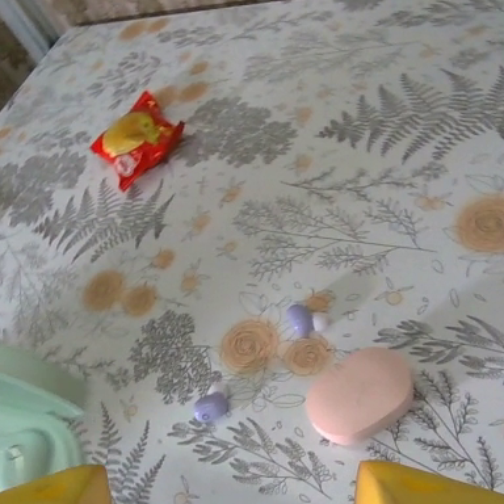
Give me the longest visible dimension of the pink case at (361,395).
Approximately 2.3 inches.
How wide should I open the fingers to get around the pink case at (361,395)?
Approximately 1.6 inches.
